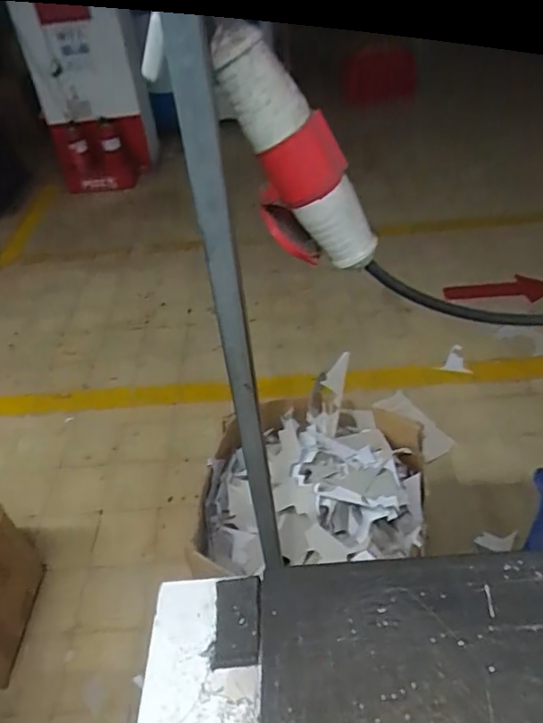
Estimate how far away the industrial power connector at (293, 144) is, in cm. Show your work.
Edge pixels: (236, 18), (343, 269)
True size ≈ 22.9 cm
Size in pixels = √((343 - 236)² + (269 - 18)²) = 273 px
Focal length ≈ 550 px
Depth = focal length × true size / size in pixels = 550 × 22.9 / 273 = 46.1 cm
